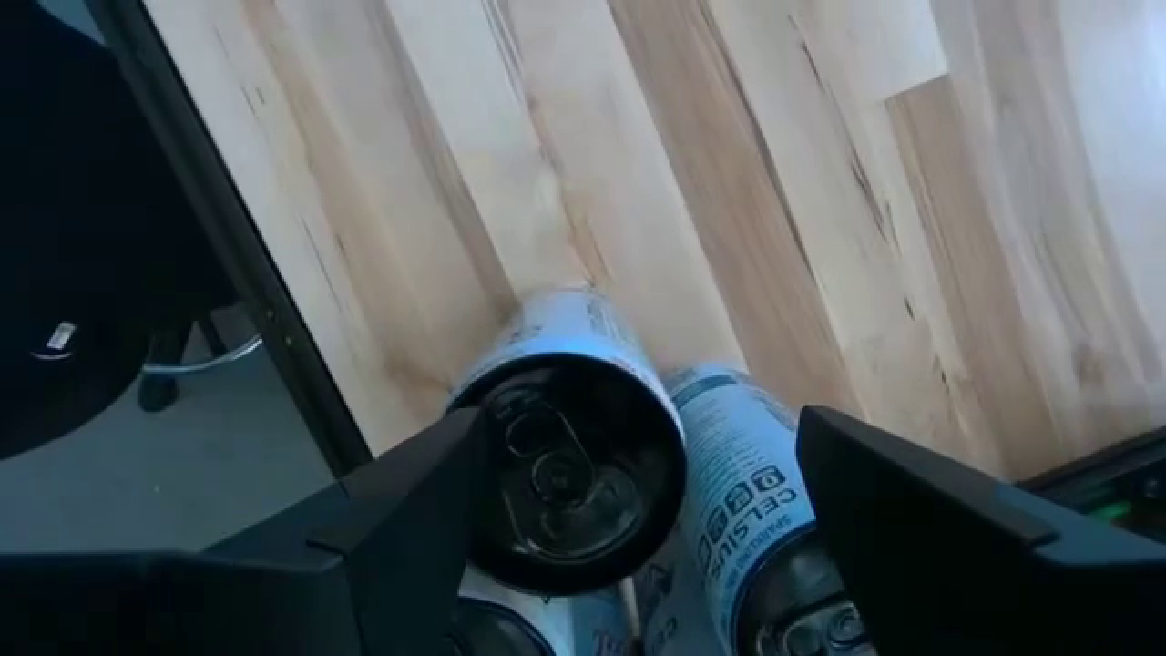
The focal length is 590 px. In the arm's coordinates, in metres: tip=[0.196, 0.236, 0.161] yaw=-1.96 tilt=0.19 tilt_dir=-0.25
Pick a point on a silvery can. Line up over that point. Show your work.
Silvery can: at (740, 502)
Spot straight below the gripper: (646, 406)
Gap right in the image ≈ 0.028 m
Gap up in the image ≈ -0.036 m
Image right, in the arm's axes = (cos(yaw), sin(yaw)) = (cos(-1.96), sin(-1.96)) = (-0.379, -0.925)
Image up, in the arm's axes = (-sin(yaw), cos(yaw)) = (0.925, -0.379)
Move = gap right × image right + gap up × image up = 0.028 × (-0.379, -0.925) + (-0.036) × (0.925, -0.379) = (-0.044, -0.012) m
Target = tip + move = (0.196, 0.236) + (-0.044, -0.012) = (0.152, 0.224) m
Distance to move = √((-0.044)² + (-0.012)²) = 0.046 m
Lined up to begin with (within 0.02 m)? 0.046 ≥ 0.02, so no
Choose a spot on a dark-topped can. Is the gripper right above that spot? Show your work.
Dark-topped can: at (574, 454)
Spot straight below the gripper: (646, 406)
Gap right in the image ≈ -0.015 m
Gap up in the image ≈ -0.009 m
Image right, in the arm's axes = (cos(yaw), sin(yaw)) = (cos(-1.96), sin(-1.96)) = (-0.379, -0.925)
Image up, in the arm's axes = (-sin(yaw), cos(yaw)) = (0.925, -0.379)
Move = gap right × image right + gap up × image up = -0.015 × (-0.379, -0.925) + (-0.009) × (0.925, -0.379) = (-0.003, 0.017) m
Target = tip + move = (0.196, 0.236) + (-0.003, 0.017) = (0.193, 0.253) m
Distance to move = √((-0.003)² + 0.017²) = 0.017 m
Lined up (within 0.02 m)? 0.017 < 0.02, so yes
